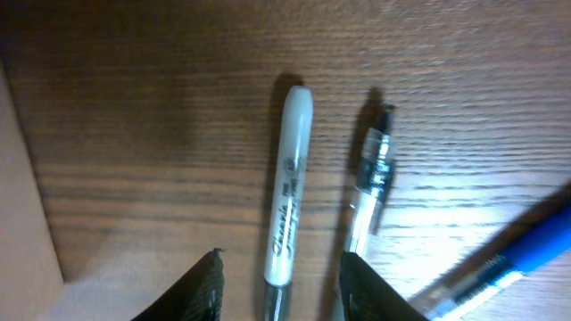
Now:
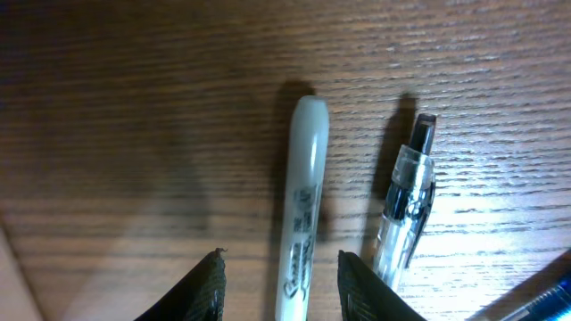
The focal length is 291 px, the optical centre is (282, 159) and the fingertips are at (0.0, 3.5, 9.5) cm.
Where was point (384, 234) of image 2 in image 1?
[357, 203]
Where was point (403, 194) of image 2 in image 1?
[371, 168]
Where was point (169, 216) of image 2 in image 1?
[180, 183]
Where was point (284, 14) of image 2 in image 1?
[281, 22]
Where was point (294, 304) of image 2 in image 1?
[280, 262]
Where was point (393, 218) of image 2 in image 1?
[363, 188]
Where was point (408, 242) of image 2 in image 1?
[375, 209]
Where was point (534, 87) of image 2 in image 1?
[472, 87]
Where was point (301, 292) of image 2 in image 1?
[286, 251]
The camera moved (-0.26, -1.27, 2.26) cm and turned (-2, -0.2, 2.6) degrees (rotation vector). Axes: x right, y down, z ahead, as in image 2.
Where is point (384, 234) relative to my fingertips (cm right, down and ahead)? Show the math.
Same point in image 1: (357, 203)
Lens distortion: small
Corrected for the turn = (357, 203) rotated by (2, 0.2, -2.6) degrees = (359, 189)
Disparity in y = 189 - 234 = -45 px
Pixels from centre = 189 - 159 = 30 px
Depth = (focal length * move down - pixels from centre * move ahead) / disparity = (291 * (-1.27) - 30 * 2.26) / (-45) = (-369.57 - 67.8) / (-45) = -437.37 / (-45) = 9.7 cm
Right of the camera = (x - centre x) * depth / focal length = (384 - 282) * 9.7 / 291 = 3.4 cm
Down from the camera = (y - centre y) * depth / focal length = (234 - 159) * 9.7 / 291 = 2.5 cm
Offset = (right, down, depth) - fingertips = (3.4, 2.5, 9.7) - (0.0, 3.5, 9.5) = (3.4, -1.0, 0.2) cm
Would the fingertips close on that exact spot? maybe
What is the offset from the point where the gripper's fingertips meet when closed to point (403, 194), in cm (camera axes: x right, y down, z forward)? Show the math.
Same point in image 1: (371, 168)
Lens distortion: small
Corrected for the turn = (371, 168) rotated by (2, 0.2, -2.6) degrees = (372, 154)
Disparity in y = 154 - 194 = -40 px
Pixels from centre = 154 - 159 = -5 px
Depth = (focal length * move down - pixels from centre * move ahead) / disparity = (291 * (-1.27) - (-5) * 2.26) / (-40) = (-369.57 - (-11.3)) / (-40) = -358.27 / (-40) = 9.0 cm
Right of the camera = (x - centre x) * depth / focal length = (403 - 282) * 9.0 / 291 = 3.7 cm
Down from the camera = (y - centre y) * depth / focal length = (194 - 159) * 9.0 / 291 = 1.1 cm
Offset = (right, down, depth) - fingertips = (3.7, 1.1, 9.0) - (0.0, 3.5, 9.5) = (3.7, -2.4, -0.5) cm
Would the fingertips close on that exact spot? no
